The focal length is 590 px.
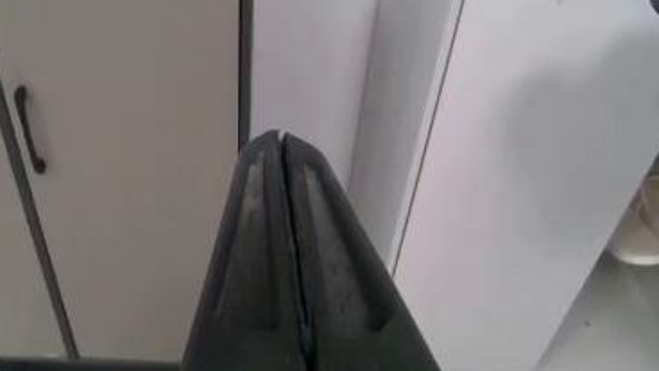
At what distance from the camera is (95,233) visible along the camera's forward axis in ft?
2.137

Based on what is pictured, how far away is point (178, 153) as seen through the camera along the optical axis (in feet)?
1.919

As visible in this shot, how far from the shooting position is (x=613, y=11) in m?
0.536

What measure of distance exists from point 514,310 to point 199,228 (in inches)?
16.43

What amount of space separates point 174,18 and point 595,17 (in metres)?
0.352

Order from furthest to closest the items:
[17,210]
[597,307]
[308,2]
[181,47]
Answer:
1. [597,307]
2. [308,2]
3. [17,210]
4. [181,47]

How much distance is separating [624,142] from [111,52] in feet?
1.626

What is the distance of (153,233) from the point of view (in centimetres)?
65.6

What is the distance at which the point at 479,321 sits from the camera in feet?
2.671

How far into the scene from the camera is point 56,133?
560 mm

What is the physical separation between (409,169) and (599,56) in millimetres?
195

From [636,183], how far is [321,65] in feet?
1.311

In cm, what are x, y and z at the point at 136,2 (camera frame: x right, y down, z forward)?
(-16.3, -15.4, 48.2)

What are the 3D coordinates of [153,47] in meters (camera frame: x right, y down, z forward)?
(-0.157, -0.122, 0.509)

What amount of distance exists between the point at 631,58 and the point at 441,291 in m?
0.335

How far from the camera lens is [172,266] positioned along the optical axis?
2.274 feet

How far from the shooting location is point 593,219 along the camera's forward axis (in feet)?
2.298

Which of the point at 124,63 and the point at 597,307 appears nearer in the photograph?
the point at 124,63

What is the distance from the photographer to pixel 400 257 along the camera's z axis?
0.716 m

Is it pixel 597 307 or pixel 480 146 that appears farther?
pixel 597 307

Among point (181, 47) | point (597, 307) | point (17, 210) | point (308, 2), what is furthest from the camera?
point (597, 307)

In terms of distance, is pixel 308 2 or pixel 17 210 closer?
pixel 17 210

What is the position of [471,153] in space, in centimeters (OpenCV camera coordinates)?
(13.5, -3.2, 62.2)
